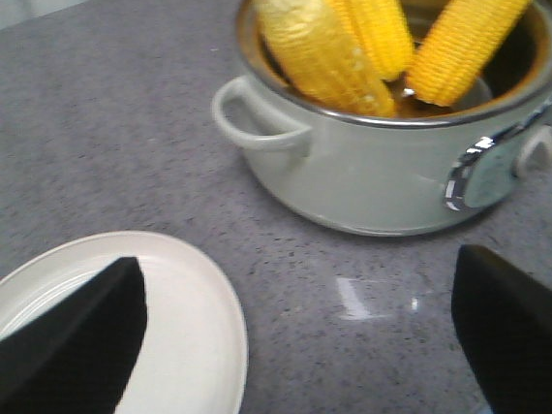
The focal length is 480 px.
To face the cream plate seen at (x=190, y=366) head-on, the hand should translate 6.8 centimetres to the left and 16.4 centimetres down.
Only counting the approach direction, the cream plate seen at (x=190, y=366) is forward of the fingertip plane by 13.6 centimetres.
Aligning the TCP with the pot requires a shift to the right.
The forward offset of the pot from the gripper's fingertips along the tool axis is 17.7 centimetres.
